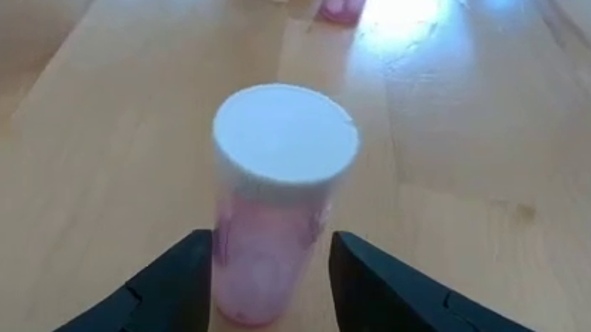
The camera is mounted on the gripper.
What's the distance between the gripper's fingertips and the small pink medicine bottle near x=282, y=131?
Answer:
Approx. 0.036 m
